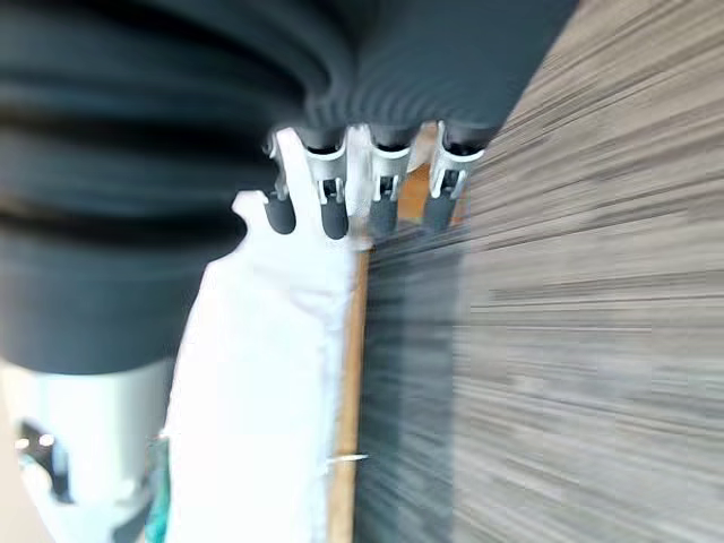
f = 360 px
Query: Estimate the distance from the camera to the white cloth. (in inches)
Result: 22.6 inches.
